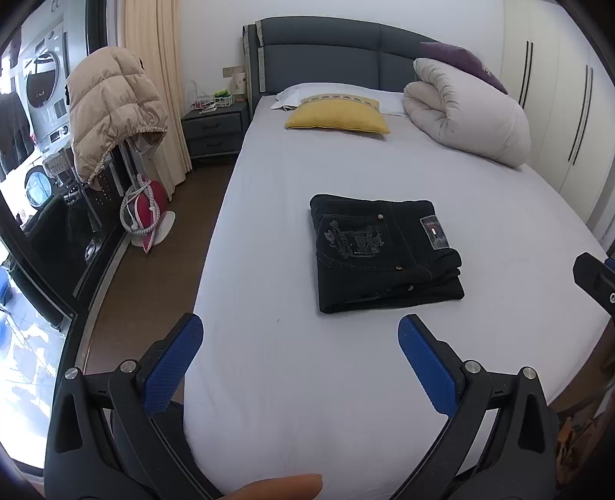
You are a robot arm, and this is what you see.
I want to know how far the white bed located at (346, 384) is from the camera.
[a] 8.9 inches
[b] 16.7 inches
a
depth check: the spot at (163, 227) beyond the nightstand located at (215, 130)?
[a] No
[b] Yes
a
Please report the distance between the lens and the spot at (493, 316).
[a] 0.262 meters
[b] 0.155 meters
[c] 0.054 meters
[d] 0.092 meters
a
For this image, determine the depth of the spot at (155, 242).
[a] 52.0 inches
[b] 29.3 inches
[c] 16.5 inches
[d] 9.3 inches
a
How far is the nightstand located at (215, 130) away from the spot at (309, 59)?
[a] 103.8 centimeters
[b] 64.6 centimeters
a
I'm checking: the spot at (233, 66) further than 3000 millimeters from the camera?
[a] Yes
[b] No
b
